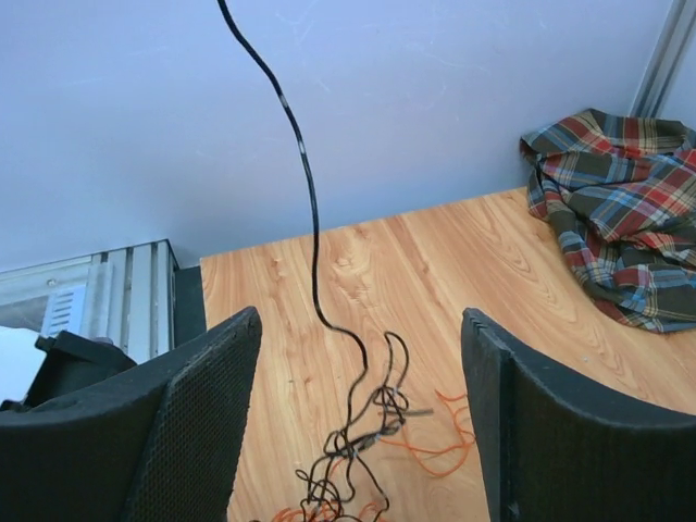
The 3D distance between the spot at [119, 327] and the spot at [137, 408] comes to 49.4 cm.
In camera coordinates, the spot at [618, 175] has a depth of 58.0 cm.
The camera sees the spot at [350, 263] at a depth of 57.5 cm.
